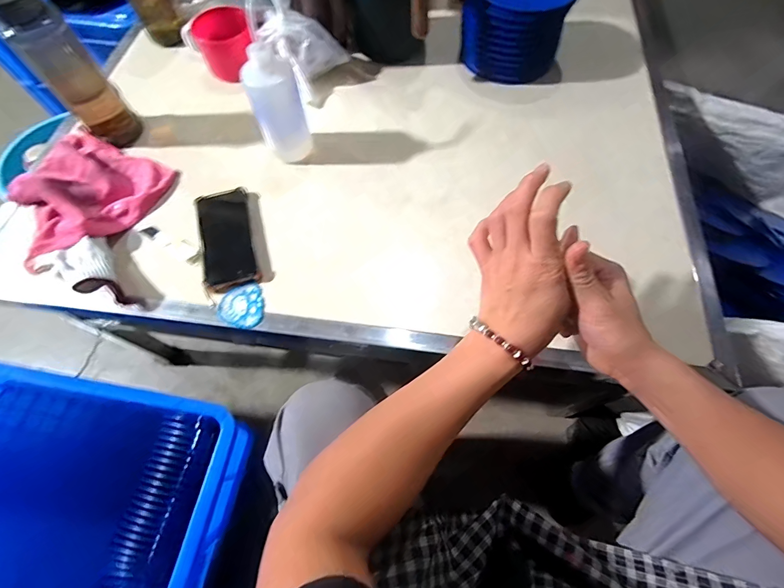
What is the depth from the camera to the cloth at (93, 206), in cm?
54.6
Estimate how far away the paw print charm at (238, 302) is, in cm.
49.4
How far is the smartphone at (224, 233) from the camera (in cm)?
53.2
